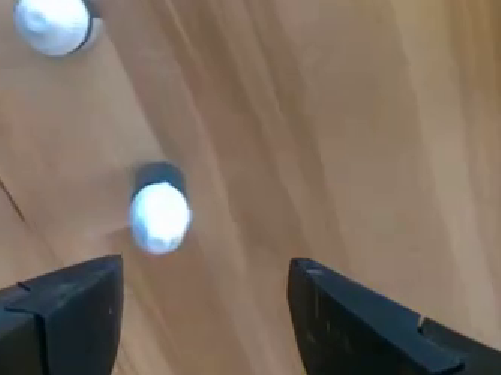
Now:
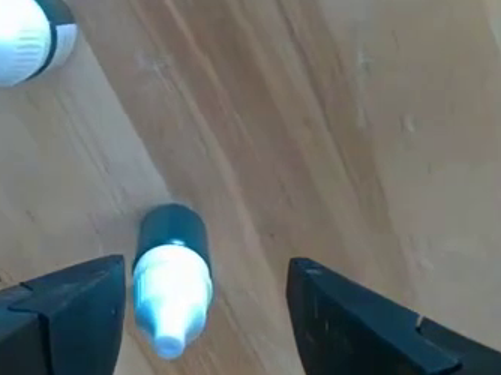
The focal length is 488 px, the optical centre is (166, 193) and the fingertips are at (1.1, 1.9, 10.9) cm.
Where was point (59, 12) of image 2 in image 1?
[93, 9]
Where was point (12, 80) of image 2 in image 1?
[64, 51]
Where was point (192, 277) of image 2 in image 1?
[177, 208]
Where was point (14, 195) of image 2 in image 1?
[41, 147]
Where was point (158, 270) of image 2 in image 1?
[152, 197]
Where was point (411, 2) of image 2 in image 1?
[346, 22]
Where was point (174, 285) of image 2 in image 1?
[162, 210]
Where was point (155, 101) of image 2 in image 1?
[155, 81]
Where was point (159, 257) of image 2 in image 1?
[152, 191]
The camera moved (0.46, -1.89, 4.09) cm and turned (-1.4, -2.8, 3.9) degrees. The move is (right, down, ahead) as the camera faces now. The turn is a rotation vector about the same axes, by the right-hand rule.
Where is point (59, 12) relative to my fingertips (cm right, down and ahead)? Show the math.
Same point in image 1: (93, 9)
Lens distortion: small
Without the rotation = (93, 9) rotated by (1.4, 2.8, -3.9) degrees = (104, 1)
Shift in x = 104 - 59 = 45 px
Pixels from centre = 104 - 166 = -62 px
Depth = (focal length * move right - pixels from centre * move ahead) / shift = (488 * 0.46 - (-62) * 4.09) / 45 = (224.48 - (-253.58)) / 45 = 478.06 / 45 = 10.6 cm
Right of the camera = (x - centre x) * depth / focal length = (59 - 166) * 10.6 / 488 = -2.3 cm
Down from the camera = (y - centre y) * depth / focal length = (12 - 193) * 10.6 / 488 = -3.9 cm
Offset = (right, down, depth) - fingertips = (-2.3, -3.9, 10.6) - (1.1, 1.9, 10.9) = (-3.4, -5.8, -0.3) cm
Is that point where the fingertips would close? no
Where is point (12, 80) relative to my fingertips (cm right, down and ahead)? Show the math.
Same point in image 1: (64, 51)
Lens distortion: small
Without the rotation = (64, 51) rotated by (1.4, 2.8, -3.9) degrees = (78, 46)
Shift in x = 78 - 12 = 66 px
Pixels from centre = 78 - 166 = -88 px
Depth = (focal length * move right - pixels from centre * move ahead) / shift = (488 * 0.46 - (-88) * 4.09) / 66 = (224.48 - (-359.92)) / 66 = 584.4 / 66 = 8.9 cm
Right of the camera = (x - centre x) * depth / focal length = (12 - 166) * 8.9 / 488 = -2.8 cm
Down from the camera = (y - centre y) * depth / focal length = (80 - 193) * 8.9 / 488 = -2.1 cm
Offset = (right, down, depth) - fingertips = (-2.8, -2.1, 8.9) - (1.1, 1.9, 10.9) = (-3.9, -4.0, -2.0) cm
Is that point where the fingertips would close? no
